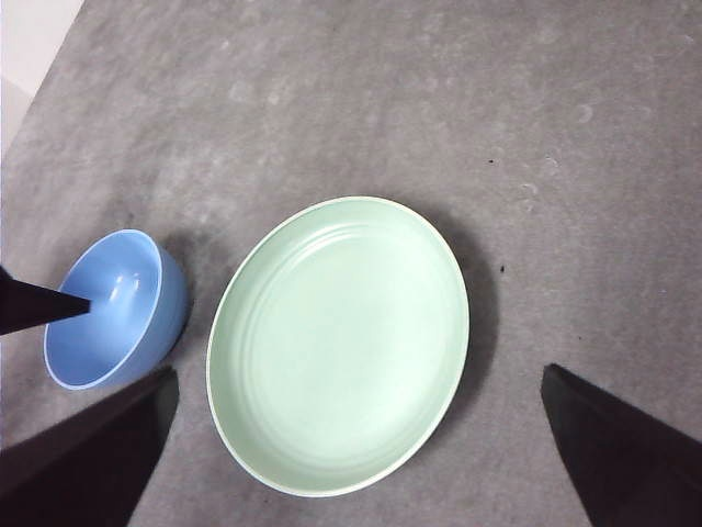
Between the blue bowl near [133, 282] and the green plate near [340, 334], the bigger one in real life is the green plate.
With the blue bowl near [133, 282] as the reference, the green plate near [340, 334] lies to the right in the picture.
